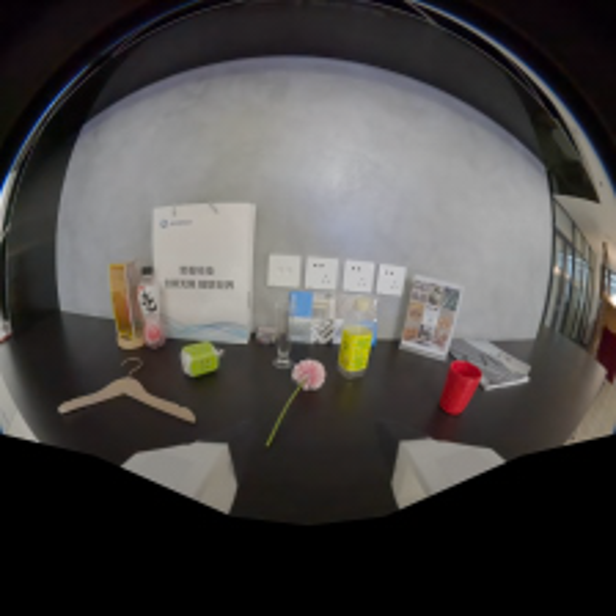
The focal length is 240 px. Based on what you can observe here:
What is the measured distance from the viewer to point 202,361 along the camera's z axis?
43.9cm

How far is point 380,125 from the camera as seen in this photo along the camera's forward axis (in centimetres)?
51.9

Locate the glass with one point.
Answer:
(281, 347)

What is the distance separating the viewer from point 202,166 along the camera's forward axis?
1.762 ft

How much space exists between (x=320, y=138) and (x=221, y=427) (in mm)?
704

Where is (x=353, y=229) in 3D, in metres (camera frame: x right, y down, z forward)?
(0.122, -0.216, 0.615)

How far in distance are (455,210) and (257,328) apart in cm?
71.6

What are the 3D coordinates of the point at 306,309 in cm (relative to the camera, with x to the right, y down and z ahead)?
(-0.4, -0.1, 65.7)

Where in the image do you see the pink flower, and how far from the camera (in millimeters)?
[309,375], 440 millimeters

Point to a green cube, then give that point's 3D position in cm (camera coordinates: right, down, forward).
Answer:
[202,358], at (-21.0, 9.8, 43.8)

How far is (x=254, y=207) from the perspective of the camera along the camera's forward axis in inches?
21.45

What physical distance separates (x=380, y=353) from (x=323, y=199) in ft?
1.445

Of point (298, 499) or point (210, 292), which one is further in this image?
point (210, 292)

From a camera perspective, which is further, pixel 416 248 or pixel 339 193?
pixel 416 248

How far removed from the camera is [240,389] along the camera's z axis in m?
0.429

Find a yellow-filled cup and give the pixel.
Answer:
(356, 350)

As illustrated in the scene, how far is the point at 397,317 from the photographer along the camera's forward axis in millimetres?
695

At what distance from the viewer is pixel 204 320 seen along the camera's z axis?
0.580 m

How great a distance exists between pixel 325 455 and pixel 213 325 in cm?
42.9

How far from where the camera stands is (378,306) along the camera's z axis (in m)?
0.680
